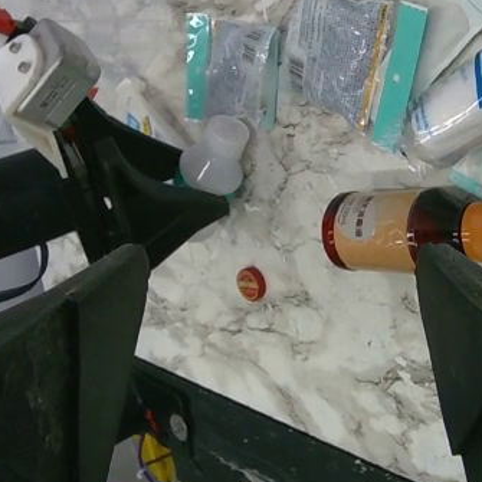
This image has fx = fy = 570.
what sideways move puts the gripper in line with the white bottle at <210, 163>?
5.6 cm to the left
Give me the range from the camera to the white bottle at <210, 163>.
about 38.5 cm
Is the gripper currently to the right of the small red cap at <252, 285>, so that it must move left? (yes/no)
yes
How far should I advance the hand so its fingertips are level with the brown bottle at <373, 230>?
about 8.2 cm
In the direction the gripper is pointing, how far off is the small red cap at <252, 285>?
about 13.3 cm
